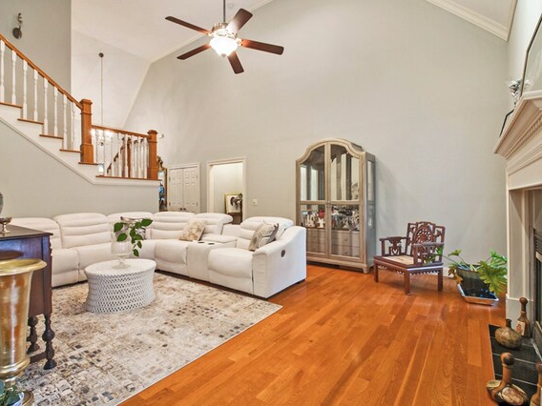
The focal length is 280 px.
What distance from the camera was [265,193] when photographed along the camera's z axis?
19.3 ft

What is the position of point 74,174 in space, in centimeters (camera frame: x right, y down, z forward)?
(-327, -47, 453)

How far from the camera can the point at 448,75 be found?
3.98 m

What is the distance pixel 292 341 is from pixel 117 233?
211cm

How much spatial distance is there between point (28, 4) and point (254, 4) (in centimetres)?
405

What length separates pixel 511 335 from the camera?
2111mm

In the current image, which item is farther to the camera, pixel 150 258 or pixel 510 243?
pixel 150 258

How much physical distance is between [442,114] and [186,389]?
4493 mm

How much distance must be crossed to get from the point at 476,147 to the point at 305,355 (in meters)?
3.63

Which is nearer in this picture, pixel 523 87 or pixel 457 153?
pixel 523 87

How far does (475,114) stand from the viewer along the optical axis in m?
3.83

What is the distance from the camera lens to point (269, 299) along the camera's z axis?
3137 millimetres

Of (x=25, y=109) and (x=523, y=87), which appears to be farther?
(x=25, y=109)

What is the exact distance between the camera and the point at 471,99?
385cm

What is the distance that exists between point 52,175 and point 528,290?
599cm

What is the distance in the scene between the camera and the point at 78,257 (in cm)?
371

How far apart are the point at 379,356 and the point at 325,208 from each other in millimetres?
2714

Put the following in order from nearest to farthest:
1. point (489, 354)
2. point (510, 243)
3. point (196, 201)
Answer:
1. point (489, 354)
2. point (510, 243)
3. point (196, 201)

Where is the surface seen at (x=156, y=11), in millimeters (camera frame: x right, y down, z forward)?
(-2470, -4131, 5922)

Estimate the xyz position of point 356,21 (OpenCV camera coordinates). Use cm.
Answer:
(142, -305, 469)

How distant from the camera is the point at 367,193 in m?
4.22

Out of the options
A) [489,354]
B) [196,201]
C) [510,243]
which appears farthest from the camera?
[196,201]

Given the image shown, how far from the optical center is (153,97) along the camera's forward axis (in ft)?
27.0
